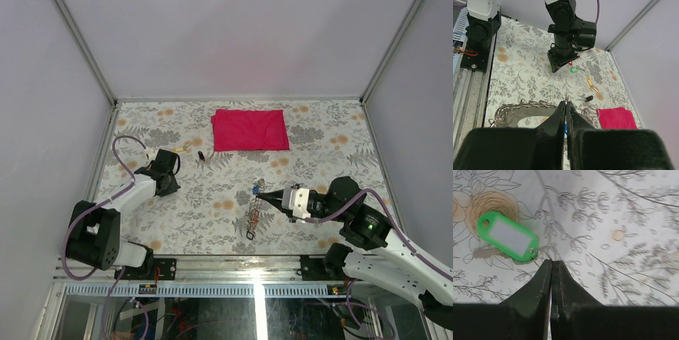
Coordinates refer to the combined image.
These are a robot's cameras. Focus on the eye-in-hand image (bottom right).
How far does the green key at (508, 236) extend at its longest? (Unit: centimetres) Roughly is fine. 5 centimetres
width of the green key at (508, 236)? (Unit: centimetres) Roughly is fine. 2 centimetres
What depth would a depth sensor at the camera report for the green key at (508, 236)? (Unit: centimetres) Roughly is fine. 15 centimetres
